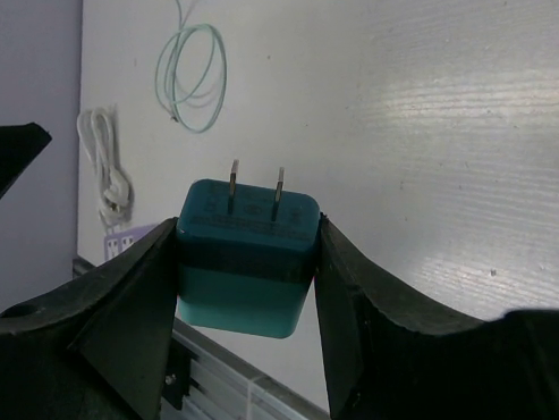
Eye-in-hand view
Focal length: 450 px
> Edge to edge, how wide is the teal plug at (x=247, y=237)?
3.9 centimeters
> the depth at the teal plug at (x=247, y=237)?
12.3 centimeters
